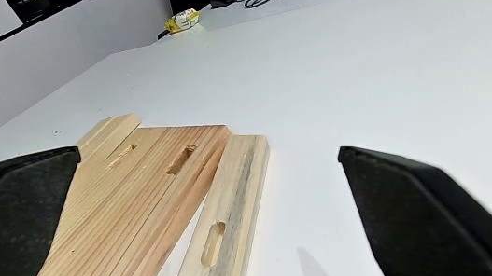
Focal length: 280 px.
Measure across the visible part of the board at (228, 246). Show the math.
Real size ≈ 3.6 cm
Edge pixels: (193, 236), (249, 253)
Size in the image = √((249 - 193)² + (253 - 236)²) = 59 px
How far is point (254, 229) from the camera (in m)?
0.185
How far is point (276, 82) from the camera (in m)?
0.337
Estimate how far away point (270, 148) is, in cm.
24.0
